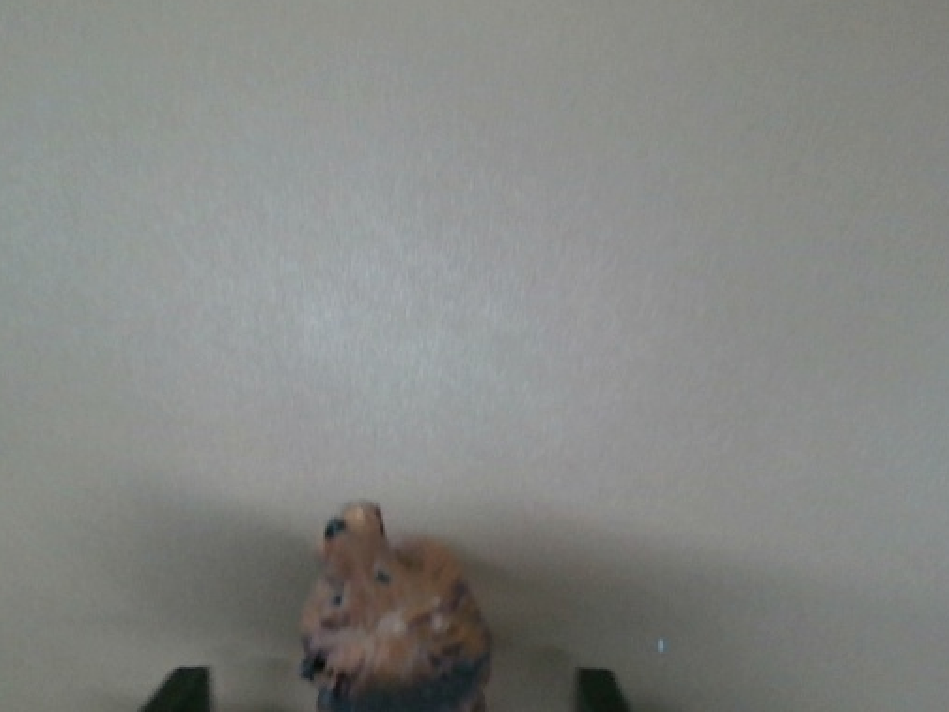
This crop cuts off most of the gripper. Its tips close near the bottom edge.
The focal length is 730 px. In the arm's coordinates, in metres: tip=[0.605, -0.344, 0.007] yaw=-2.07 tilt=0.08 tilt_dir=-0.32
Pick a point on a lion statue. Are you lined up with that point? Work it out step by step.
Lion statue: at (395, 682)
Spot straight below the gripper: (394, 694)
Error right in the picture ≈ 0.005 m
Error up in the picture ≈ 0.020 m
Picture right, in the arm's axes = (cos(yaw), sin(yaw)) = (cos(-2.07), sin(-2.07)) = (-0.479, -0.878)
Picture up, in the arm's axes = (-sin(yaw), cos(yaw)) = (0.878, -0.479)
Move = error right × picture right + error up × picture up = 0.005 × (-0.479, -0.878) + 0.020 × (0.878, -0.479) = (0.015, -0.014) m
Target = tip + move = (0.605, -0.344) + (0.015, -0.014) = (0.620, -0.358) m
Length of the move = √(0.015² + (-0.014)²) = 0.021 m
Lined up (within 0.02 m)? 0.021 ≥ 0.02, so no
